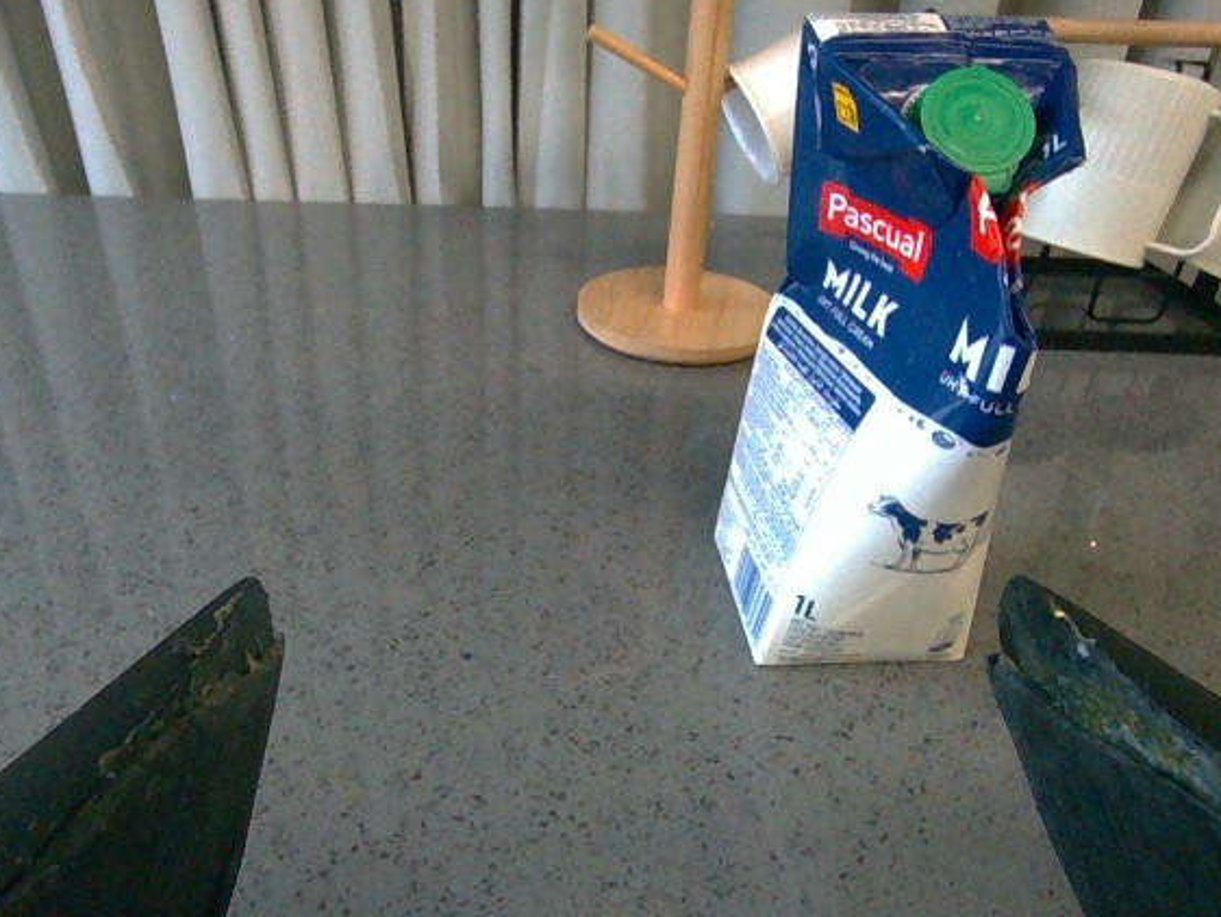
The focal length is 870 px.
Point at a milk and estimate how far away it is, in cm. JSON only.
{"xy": [896, 344], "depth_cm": 24.1}
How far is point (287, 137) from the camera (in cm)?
72.4
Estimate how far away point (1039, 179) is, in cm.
21.6
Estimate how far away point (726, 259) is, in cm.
65.3
